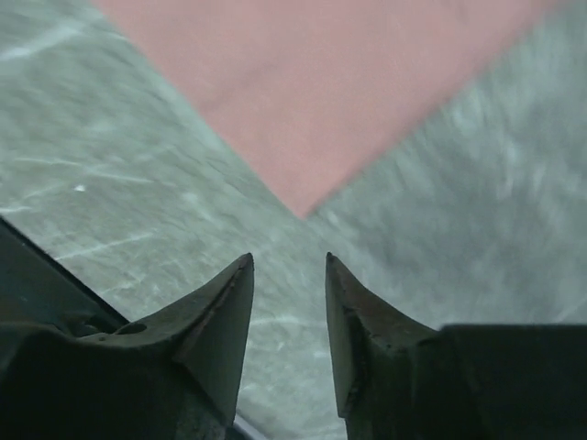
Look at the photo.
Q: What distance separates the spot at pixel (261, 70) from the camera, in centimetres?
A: 18.6 centimetres, roughly.
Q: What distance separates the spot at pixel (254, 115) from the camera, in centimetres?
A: 19.7 centimetres, roughly.
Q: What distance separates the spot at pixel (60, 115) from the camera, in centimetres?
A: 21.7 centimetres, roughly.
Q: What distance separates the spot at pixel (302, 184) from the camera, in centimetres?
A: 21.2 centimetres, roughly.
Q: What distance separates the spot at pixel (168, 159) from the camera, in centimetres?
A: 21.9 centimetres, roughly.
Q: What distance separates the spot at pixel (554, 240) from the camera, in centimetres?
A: 20.3 centimetres, roughly.
